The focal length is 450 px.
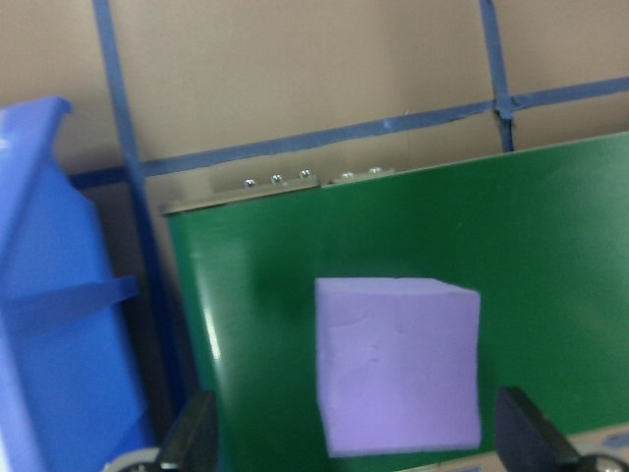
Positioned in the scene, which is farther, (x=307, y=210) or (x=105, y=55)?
(x=105, y=55)

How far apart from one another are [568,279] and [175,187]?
0.239 metres

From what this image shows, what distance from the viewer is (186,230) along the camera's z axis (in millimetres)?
230

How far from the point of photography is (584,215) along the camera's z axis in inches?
9.44

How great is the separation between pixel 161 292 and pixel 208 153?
0.315ft

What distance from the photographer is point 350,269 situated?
235mm

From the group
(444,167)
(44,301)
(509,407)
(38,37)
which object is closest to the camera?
(509,407)

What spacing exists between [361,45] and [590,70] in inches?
6.05

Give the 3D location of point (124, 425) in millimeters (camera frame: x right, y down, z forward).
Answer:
(-106, 103, 248)

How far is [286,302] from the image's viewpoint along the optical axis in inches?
9.23

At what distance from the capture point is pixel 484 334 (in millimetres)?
239

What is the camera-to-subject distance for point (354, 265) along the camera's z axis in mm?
235

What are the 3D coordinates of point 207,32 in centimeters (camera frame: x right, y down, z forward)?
(-7.1, -13.1, 29.3)

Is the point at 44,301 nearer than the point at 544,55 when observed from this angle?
Yes

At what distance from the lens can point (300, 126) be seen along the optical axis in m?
0.297

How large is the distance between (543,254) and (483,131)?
100 millimetres

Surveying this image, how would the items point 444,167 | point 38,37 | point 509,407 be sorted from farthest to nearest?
point 38,37 → point 444,167 → point 509,407

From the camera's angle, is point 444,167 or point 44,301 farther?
point 444,167

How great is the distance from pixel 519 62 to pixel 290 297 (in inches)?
8.55

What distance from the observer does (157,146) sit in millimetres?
295

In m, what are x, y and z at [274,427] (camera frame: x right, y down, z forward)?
(-0.023, 0.099, 0.237)

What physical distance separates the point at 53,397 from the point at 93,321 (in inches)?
2.34

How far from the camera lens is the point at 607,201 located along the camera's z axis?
0.240m
